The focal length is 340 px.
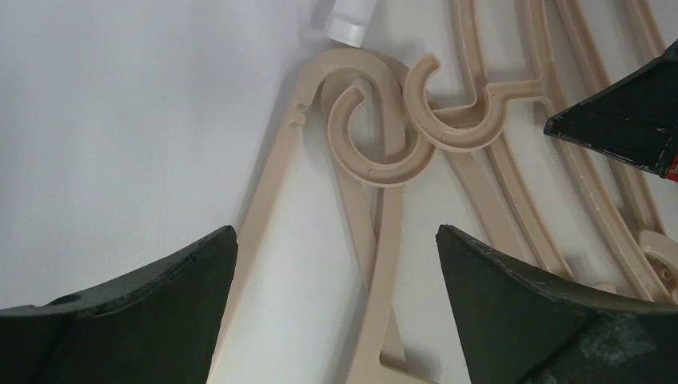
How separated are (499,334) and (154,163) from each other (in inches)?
9.51

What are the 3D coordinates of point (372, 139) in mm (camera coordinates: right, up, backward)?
(24, 40, -256)

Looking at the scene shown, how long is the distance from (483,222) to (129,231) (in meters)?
0.25

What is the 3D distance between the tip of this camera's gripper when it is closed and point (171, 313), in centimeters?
7.4

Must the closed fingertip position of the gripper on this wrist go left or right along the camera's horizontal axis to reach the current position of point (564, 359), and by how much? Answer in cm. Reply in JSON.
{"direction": "right", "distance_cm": 4.5}

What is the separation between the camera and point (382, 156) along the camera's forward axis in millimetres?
254

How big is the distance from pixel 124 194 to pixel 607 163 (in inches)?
14.30

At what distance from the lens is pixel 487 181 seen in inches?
9.97

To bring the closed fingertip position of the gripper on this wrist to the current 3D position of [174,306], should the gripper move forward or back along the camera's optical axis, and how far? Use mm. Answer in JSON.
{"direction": "back", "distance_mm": 56}

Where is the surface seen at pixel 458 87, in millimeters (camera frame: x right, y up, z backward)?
(93, 83, -270)

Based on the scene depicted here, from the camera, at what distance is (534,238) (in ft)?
0.83

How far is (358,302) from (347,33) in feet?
0.63

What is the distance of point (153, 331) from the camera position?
0.272 ft

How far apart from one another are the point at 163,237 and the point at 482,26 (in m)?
0.30

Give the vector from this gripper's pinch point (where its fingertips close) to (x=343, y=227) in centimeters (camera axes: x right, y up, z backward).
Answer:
(0.3, -0.7, -9.5)

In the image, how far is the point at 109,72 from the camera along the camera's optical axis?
256 mm

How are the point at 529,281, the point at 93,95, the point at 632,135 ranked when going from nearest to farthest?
the point at 529,281 < the point at 632,135 < the point at 93,95

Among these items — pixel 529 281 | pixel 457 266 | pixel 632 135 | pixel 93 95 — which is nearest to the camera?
pixel 529 281

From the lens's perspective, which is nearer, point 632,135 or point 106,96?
point 632,135

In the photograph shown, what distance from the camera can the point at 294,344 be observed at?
9.02 inches

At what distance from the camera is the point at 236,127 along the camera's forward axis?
0.26 meters

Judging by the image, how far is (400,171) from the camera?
24.9 centimetres

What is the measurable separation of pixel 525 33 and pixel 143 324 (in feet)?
1.08

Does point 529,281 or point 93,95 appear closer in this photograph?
point 529,281

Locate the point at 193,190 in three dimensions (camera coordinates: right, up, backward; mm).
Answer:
(-105, 2, -244)

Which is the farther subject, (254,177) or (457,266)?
(254,177)

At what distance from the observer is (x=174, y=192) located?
0.24 m
